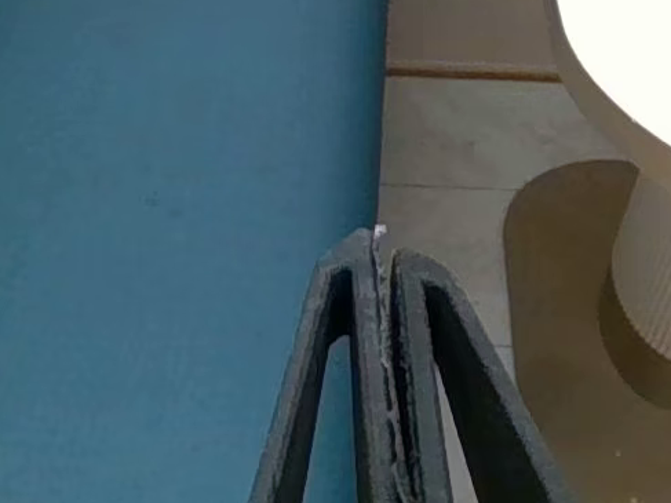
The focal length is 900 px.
The camera sees point (121, 303) at a depth of 28.0 inches.
In this image, the depth of point (642, 29) is roughly 17.5 inches.
Checking point (210, 14) against point (587, 236), the one with less depth is point (210, 14).
The depth at point (306, 163) is 32.8 inches.
Seen from the camera, point (131, 106) lies at a depth of 35.3 inches.
